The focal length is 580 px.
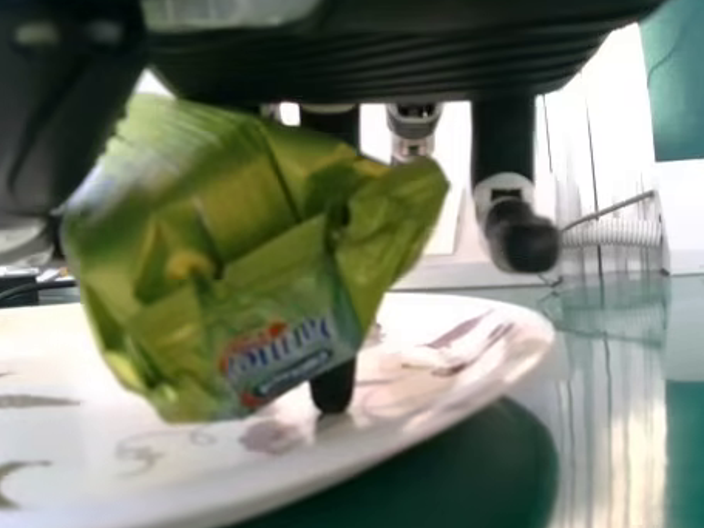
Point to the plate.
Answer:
(5, 504)

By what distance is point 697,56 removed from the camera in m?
0.47

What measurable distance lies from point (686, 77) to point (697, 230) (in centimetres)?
16.6

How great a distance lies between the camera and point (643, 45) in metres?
0.49

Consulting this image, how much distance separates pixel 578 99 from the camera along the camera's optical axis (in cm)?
51.9

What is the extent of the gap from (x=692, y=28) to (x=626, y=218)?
19.8 centimetres

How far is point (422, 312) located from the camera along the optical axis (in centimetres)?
21.7

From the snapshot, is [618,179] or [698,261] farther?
[618,179]

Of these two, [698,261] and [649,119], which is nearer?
[698,261]

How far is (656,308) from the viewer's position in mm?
287

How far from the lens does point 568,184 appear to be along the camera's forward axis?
522mm

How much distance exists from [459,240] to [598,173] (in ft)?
0.51

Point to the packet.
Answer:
(252, 257)

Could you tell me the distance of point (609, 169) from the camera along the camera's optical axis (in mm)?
508

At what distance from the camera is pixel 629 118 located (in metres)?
0.50

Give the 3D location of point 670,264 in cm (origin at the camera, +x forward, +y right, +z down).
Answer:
(40.6, 24.4, 0.1)

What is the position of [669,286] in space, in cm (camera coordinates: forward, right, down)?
(36.0, 21.5, 1.6)

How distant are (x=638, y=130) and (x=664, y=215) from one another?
0.351ft
